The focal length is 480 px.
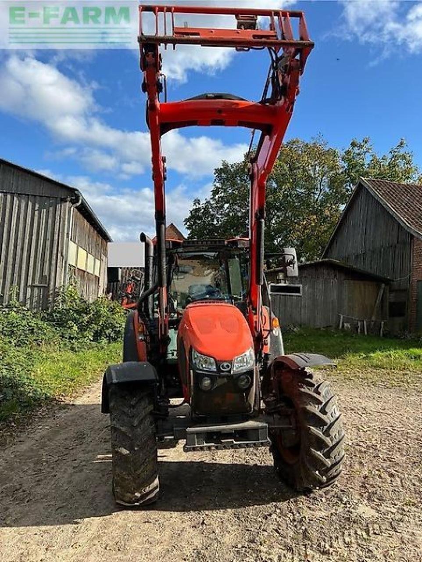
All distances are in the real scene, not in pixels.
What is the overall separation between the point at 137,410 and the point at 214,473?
1.29 meters

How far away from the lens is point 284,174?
30.5 meters

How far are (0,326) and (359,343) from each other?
1007 centimetres

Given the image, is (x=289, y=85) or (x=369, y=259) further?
(x=369, y=259)

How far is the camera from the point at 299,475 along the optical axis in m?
3.98

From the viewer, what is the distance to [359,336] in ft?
53.3

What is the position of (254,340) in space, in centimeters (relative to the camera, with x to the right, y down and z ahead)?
(43, 58, 469)

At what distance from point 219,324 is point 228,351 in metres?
0.36

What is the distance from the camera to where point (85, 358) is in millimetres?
11438

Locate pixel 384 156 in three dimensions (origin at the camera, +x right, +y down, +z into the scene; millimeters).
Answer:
(11453, -8181, 31453)

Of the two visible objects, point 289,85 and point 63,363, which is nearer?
point 289,85

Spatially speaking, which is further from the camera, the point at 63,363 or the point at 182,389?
the point at 63,363

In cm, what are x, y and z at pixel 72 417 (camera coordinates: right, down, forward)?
(-205, 202, 706)

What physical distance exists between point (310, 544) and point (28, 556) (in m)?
1.94

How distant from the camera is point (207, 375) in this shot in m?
3.89

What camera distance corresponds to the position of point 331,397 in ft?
13.6

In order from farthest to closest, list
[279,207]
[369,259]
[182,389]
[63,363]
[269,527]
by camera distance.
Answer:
1. [279,207]
2. [369,259]
3. [63,363]
4. [182,389]
5. [269,527]

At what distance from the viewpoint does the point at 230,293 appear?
561 centimetres

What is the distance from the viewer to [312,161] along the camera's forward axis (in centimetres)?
3088

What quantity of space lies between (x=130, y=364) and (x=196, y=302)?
102 cm

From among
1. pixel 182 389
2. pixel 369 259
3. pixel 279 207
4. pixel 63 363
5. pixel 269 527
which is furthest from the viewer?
pixel 279 207

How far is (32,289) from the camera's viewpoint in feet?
46.5

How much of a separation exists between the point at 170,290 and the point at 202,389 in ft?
6.47
